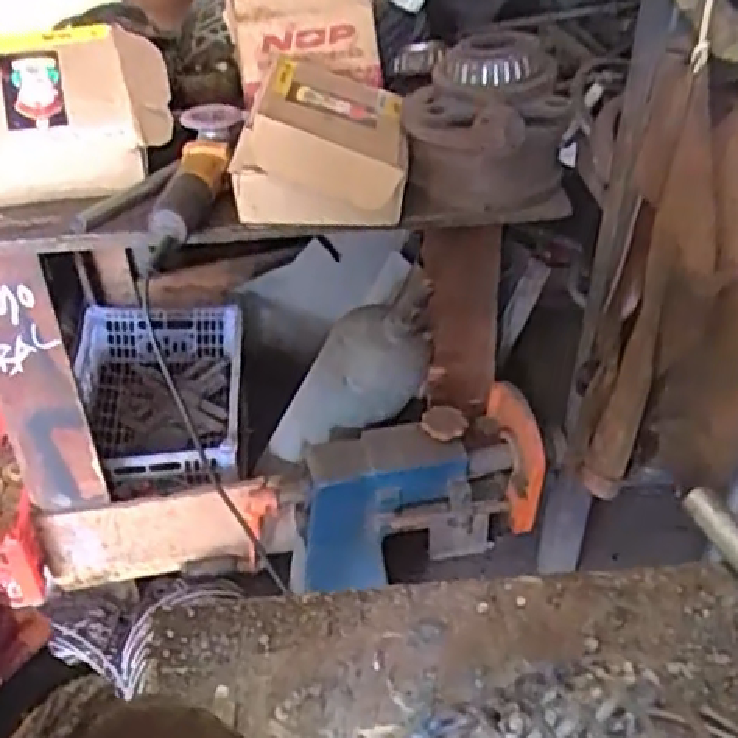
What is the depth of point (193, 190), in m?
1.112
